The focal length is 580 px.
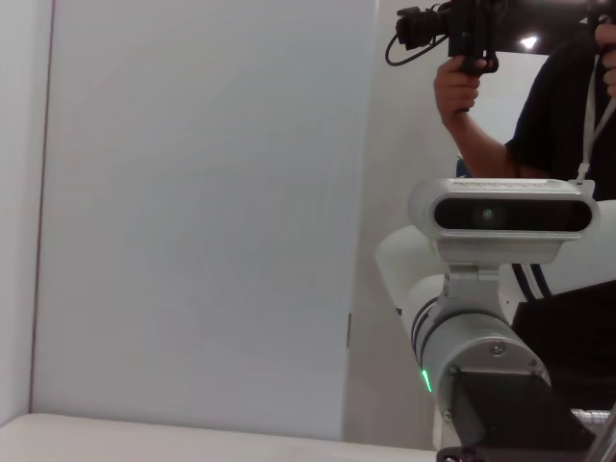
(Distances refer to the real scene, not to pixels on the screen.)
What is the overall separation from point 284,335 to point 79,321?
0.26 metres

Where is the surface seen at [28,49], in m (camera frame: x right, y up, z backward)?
(-0.309, 0.209, -0.669)

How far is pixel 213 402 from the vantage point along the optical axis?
732 millimetres

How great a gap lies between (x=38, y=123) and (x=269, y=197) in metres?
0.29

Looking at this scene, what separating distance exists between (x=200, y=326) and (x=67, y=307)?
0.17 meters

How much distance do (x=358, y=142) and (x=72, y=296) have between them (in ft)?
1.32

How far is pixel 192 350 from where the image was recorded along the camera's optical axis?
0.73 m

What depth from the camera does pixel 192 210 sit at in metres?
0.72

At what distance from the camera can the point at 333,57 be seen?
2.337 ft

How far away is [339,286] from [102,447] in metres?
0.32

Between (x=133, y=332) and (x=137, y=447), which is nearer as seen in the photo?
(x=137, y=447)

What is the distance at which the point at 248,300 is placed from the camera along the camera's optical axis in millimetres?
726

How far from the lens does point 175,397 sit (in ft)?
2.40

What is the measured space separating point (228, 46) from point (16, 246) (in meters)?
0.34

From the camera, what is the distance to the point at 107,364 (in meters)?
0.73

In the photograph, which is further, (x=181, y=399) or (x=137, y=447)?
(x=181, y=399)

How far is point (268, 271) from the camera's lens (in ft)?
2.38

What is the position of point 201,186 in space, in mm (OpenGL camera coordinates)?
(-123, 59, -721)

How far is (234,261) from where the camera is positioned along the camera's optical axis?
0.72 meters

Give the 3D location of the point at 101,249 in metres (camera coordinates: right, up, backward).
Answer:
(-0.247, -0.020, -0.728)
